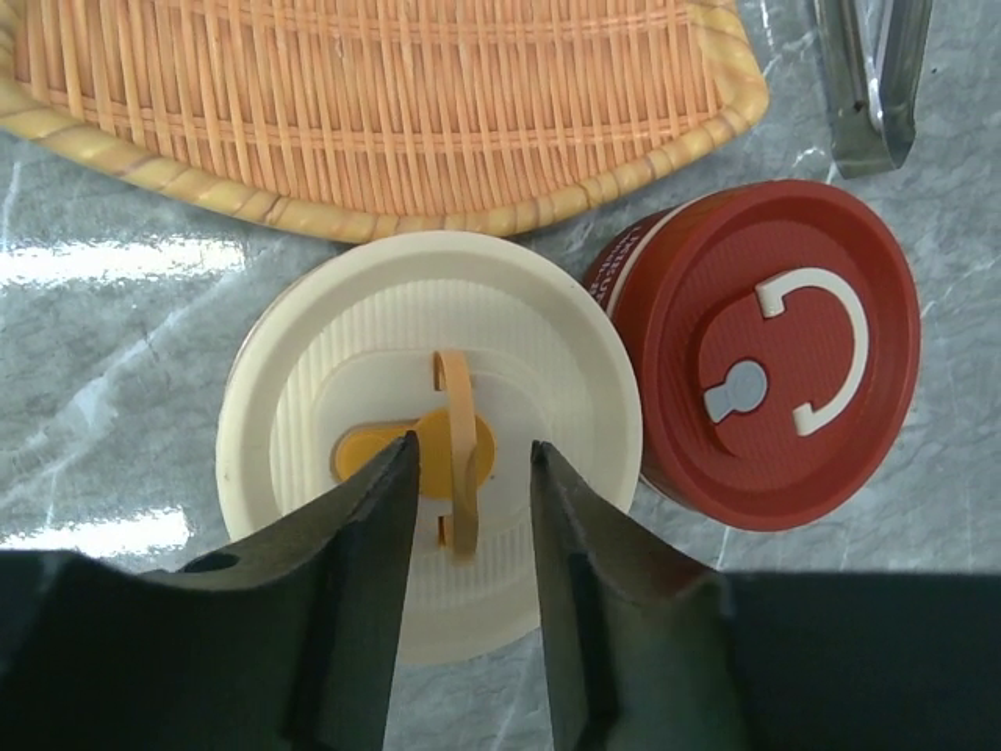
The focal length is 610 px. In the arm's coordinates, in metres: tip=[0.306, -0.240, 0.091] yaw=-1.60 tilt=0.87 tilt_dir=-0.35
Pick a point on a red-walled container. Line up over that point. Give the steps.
Red-walled container: at (759, 301)
Where the gripper would land: (466, 448)
Offset right in the image ~ 0.099 m
Offset up in the image ~ 0.041 m
Image right, in the arm's axes = (cos(yaw), sin(yaw)) = (cos(-1.60), sin(-1.60)) = (-0.029, -1.000)
Image up, in the arm's axes = (-sin(yaw), cos(yaw)) = (1.000, -0.029)
Move = offset right * image right + offset up * image up = 0.099 * (-0.029, -1.000) + 0.041 * (1.000, -0.029) = (0.038, -0.100) m
New position = tip + move = (0.306, -0.240) + (0.038, -0.100) = (0.344, -0.340) m
Distance to move = sqrt(0.038**2 + (-0.100)**2) = 0.107 m
Lined up before the move (within 0.02 m)? 0.107 >= 0.02, so no
